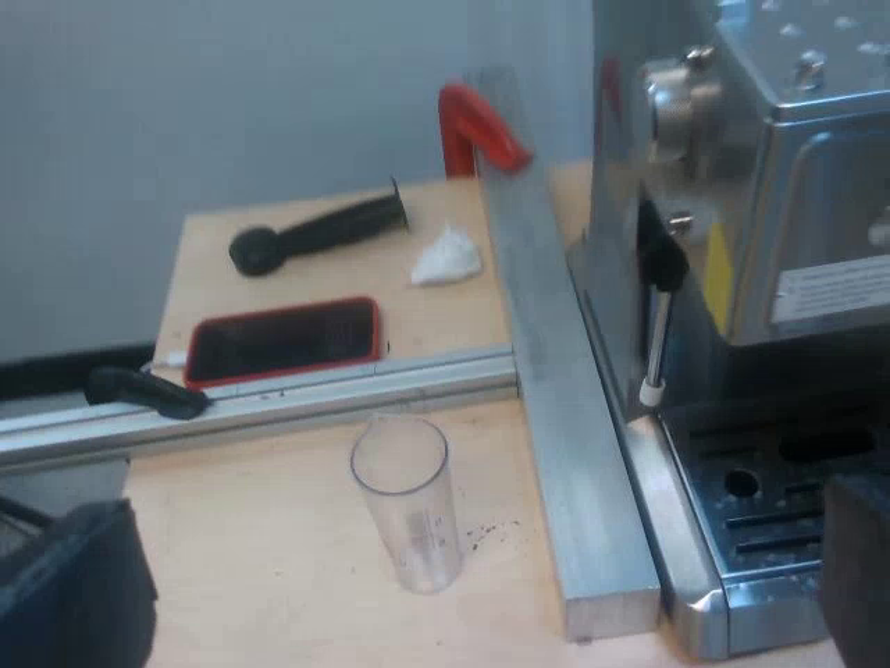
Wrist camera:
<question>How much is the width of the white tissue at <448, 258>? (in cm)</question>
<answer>Approximately 5 cm.</answer>
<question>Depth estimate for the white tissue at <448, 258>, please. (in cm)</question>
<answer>I'd say 69 cm.</answer>
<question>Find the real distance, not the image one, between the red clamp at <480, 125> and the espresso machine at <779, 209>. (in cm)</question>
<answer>Around 50 cm, point to point.</answer>
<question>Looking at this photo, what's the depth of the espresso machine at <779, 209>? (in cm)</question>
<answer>Somewhere near 27 cm.</answer>
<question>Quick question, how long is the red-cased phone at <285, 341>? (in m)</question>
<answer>It's about 0.15 m long.</answer>
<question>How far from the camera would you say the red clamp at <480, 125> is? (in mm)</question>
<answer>Maybe 741 mm.</answer>
